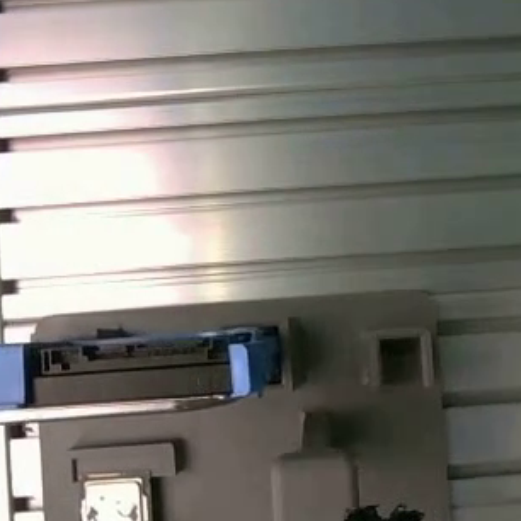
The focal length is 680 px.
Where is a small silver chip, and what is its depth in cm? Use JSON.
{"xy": [113, 501], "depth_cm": 34.6}
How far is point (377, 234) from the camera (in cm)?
37.5
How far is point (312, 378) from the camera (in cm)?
36.5
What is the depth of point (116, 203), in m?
0.37
